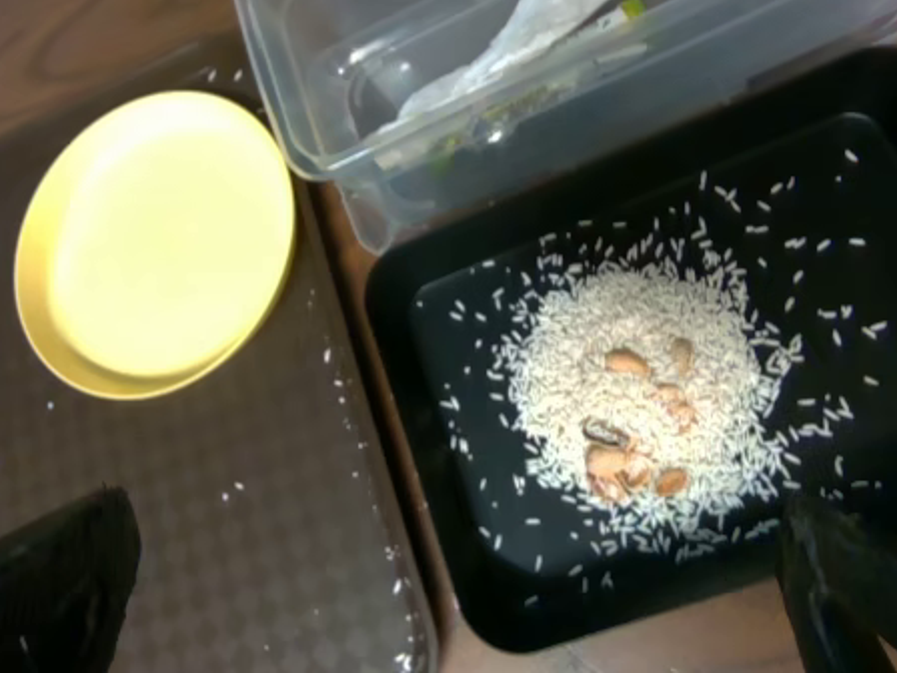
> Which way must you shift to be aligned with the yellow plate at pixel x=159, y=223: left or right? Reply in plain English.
The yellow plate at pixel x=159, y=223 lies to the gripper's left.
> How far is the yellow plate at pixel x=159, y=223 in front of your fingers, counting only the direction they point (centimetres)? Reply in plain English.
Depth-wise, along the approach, the yellow plate at pixel x=159, y=223 lies in front of the fingers by 30.4 centimetres.
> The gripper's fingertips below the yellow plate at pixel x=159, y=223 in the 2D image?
Yes.
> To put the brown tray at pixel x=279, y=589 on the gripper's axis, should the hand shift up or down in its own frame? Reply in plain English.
In the gripper's frame, the vertical direction toward the brown tray at pixel x=279, y=589 is down.
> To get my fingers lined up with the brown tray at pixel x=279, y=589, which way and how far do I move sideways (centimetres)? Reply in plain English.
The left/right gap between the gripper fingers and the brown tray at pixel x=279, y=589 measures 8.6 centimetres left.
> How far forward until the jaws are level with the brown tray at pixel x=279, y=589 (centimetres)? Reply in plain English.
Along where the gripper points, the separation between its tips and the brown tray at pixel x=279, y=589 is 16.6 centimetres.
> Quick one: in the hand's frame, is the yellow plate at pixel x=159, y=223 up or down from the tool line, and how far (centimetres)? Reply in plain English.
The gripper's vertical error to the yellow plate at pixel x=159, y=223, expressed in its own frame, is 4.4 centimetres down.
